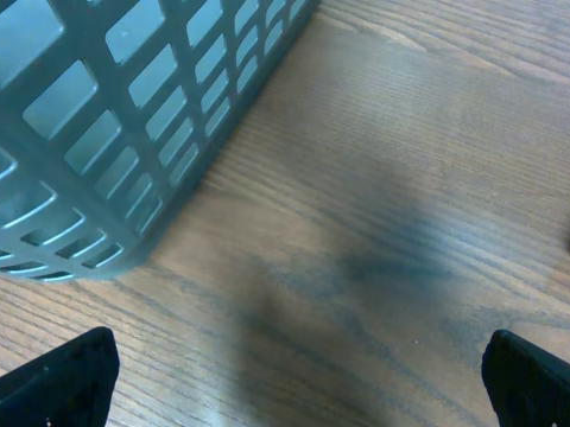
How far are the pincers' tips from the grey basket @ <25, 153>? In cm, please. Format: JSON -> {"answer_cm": 9.2}
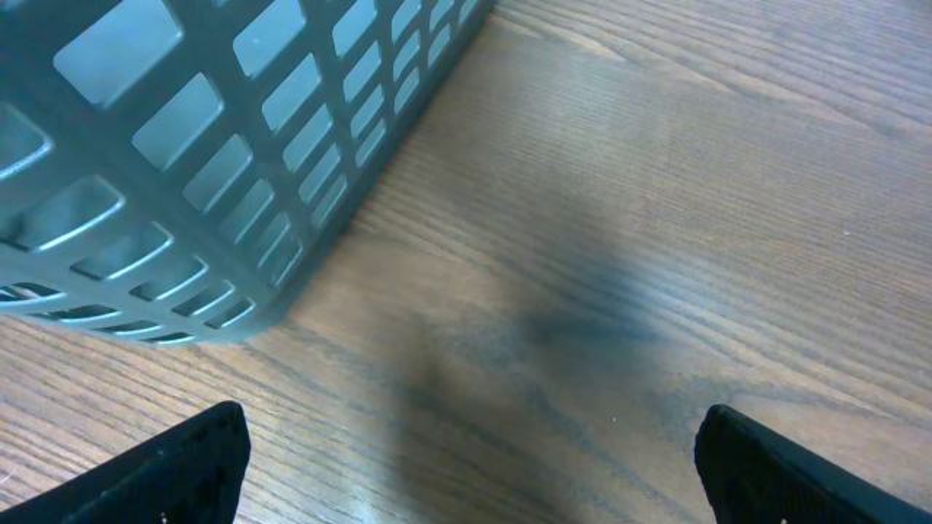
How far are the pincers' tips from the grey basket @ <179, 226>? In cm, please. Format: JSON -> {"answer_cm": 9.4}
